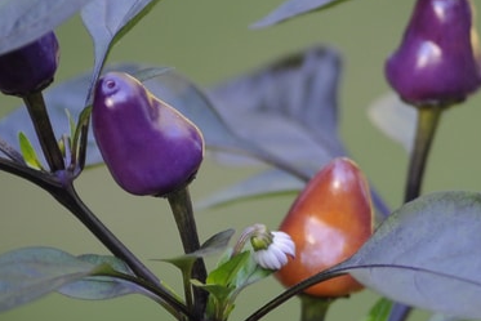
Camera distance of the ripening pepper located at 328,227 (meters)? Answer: Roughly 0.274 meters.
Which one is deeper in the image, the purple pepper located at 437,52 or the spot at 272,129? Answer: The spot at 272,129.
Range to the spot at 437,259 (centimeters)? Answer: Roughly 24.1 centimeters.
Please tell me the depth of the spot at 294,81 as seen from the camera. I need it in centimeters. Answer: Roughly 38.2 centimeters.
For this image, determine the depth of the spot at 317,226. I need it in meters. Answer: Roughly 0.274 meters.
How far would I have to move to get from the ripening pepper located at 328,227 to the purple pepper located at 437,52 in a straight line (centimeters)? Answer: Roughly 4.4 centimeters.
